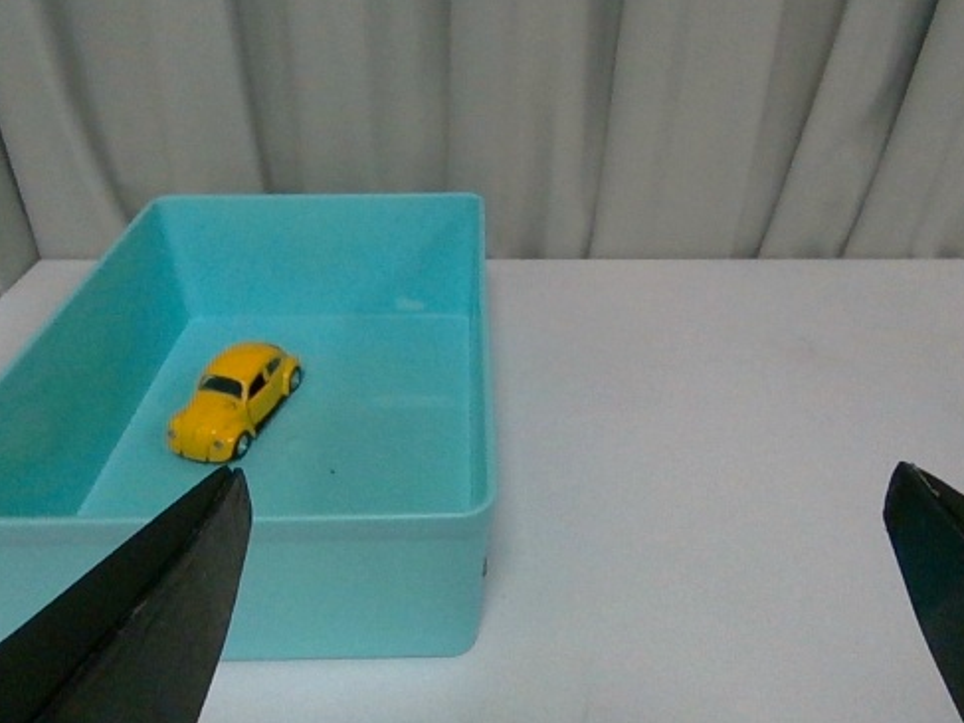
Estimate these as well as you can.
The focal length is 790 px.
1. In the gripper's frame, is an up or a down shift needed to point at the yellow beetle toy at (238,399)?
Down.
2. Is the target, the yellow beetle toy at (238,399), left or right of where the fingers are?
Left.
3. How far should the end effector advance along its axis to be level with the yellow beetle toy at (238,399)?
Around 296 mm.
